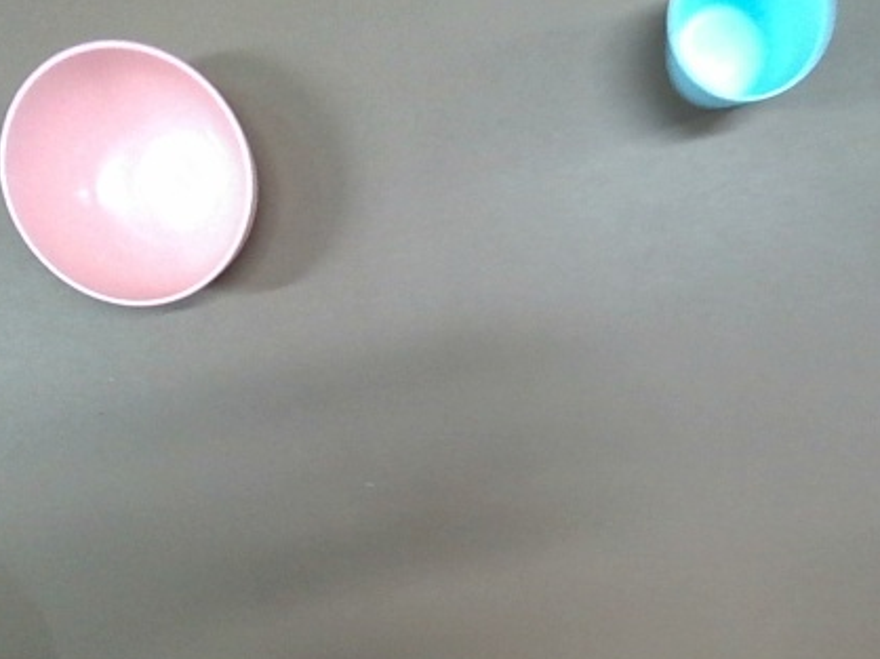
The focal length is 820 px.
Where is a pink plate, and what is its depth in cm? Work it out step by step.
Pixel: (127, 171)
Edge pixels: (128, 43), (128, 304)
Size in the image = 304 - 43 = 261 px
Physical size ~ 13.9 cm
Depth = focal length * physical size / size in the image = 820 * 13.9 / 261 = 43.7 cm
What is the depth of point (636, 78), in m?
0.465
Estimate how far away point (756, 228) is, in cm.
48.4
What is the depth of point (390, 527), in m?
0.531
